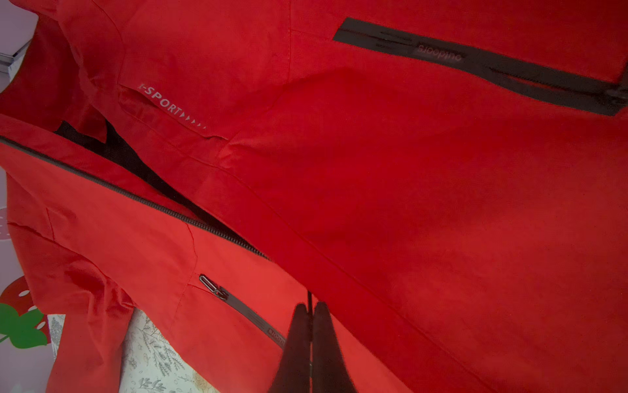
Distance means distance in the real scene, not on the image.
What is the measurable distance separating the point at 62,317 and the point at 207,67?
1.975 feet

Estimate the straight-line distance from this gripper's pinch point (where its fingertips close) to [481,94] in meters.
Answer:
0.142

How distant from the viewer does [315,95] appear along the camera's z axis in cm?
15.4

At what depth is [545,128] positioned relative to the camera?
11.2cm

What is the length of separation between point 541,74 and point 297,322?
0.535 feet

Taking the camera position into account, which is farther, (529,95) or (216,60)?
(216,60)

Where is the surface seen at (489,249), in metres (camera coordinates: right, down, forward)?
(0.094, 0.028, 0.115)

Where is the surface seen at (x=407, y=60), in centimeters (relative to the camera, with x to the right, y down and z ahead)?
(6.0, -7.6, 13.5)

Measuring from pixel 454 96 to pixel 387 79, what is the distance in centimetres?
4.0

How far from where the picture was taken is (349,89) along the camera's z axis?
0.486 feet

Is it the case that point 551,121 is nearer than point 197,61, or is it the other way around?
point 551,121

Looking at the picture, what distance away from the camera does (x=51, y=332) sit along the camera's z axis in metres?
0.477

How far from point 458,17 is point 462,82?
0.035 m

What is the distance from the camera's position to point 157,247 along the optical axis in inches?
8.62

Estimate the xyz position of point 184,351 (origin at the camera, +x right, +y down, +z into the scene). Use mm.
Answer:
(-142, 167, 248)

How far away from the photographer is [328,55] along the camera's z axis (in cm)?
15.2

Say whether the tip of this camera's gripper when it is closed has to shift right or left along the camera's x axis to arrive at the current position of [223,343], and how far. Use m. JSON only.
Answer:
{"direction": "left", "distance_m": 0.087}

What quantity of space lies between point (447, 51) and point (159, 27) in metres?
0.226

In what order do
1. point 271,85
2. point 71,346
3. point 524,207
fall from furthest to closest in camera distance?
1. point 71,346
2. point 271,85
3. point 524,207

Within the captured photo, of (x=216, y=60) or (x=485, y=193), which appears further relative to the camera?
(x=216, y=60)

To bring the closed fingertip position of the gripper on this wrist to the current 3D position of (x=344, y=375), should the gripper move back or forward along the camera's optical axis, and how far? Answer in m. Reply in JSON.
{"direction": "back", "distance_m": 0.035}

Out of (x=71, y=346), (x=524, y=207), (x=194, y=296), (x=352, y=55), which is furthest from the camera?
(x=71, y=346)

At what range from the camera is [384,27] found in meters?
0.138

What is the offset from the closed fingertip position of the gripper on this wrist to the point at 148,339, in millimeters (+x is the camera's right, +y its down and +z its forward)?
(-253, 161, 246)

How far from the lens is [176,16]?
0.185 meters

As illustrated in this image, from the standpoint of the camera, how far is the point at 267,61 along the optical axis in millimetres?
166

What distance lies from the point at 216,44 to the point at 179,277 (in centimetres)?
20.3
